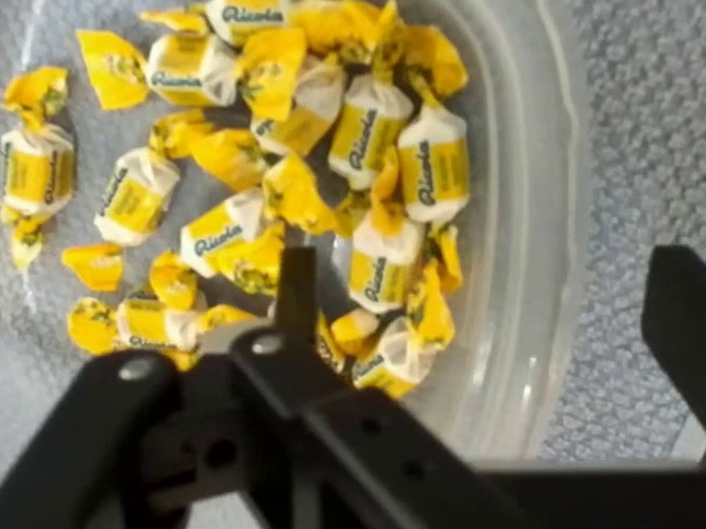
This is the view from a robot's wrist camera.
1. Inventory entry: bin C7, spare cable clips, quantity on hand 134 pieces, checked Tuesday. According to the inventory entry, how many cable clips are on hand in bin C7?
134 pieces
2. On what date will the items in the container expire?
The photo doesn't show an expiry date, so I can't tell.
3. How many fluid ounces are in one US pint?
There are 16 US fluid ounces in one US pint.
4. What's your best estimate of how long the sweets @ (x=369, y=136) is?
0.9 inches
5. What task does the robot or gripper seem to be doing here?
Picking up wrapped candies
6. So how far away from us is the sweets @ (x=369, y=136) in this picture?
6.9 inches
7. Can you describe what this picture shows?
A black gripper is held over a clear plastic container of yellow and white wrapped Ricola candies, resting on a grey speckled surface.
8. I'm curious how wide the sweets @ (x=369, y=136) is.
0.5 inches
